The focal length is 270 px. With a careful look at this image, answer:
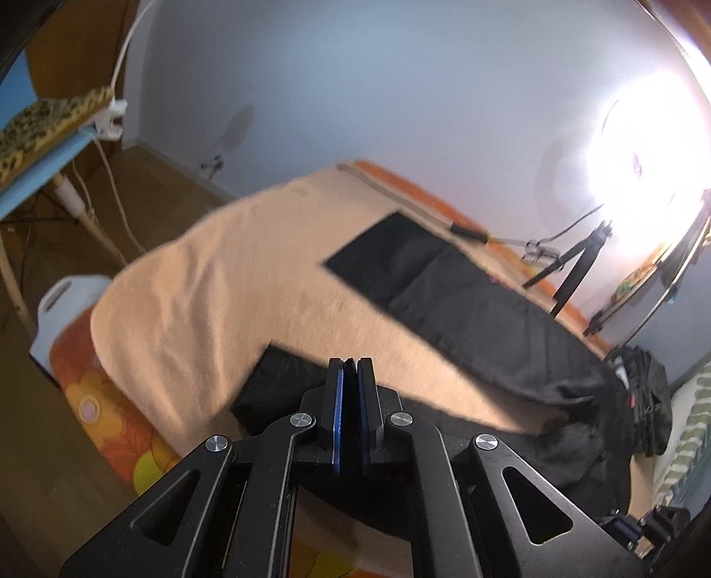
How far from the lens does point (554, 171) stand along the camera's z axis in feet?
1.211

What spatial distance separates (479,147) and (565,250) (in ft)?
0.876

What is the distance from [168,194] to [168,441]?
0.934 m

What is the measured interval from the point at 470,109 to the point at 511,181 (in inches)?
6.07

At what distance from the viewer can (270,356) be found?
0.186m

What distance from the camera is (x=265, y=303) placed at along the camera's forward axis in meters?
0.213

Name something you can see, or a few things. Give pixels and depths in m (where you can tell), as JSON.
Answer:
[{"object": "very bright lamp", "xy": [640, 165]}, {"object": "peach blanket", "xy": [213, 285], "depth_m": 0.203}]

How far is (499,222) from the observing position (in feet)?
1.580

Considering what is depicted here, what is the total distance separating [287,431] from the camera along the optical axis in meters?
0.072

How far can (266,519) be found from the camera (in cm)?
4.1

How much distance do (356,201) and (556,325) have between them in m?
0.368

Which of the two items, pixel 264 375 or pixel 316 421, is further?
pixel 264 375

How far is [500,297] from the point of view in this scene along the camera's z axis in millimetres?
339

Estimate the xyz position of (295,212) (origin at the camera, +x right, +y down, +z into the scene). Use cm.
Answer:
(-6.7, -9.7, 30.5)

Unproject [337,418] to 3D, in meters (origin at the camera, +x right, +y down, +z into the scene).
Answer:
(-0.005, 0.037, 0.079)

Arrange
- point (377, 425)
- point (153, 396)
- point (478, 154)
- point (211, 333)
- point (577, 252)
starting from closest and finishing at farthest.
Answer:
1. point (377, 425)
2. point (153, 396)
3. point (211, 333)
4. point (577, 252)
5. point (478, 154)

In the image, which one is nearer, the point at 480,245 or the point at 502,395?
the point at 502,395

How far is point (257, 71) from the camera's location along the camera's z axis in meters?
0.477
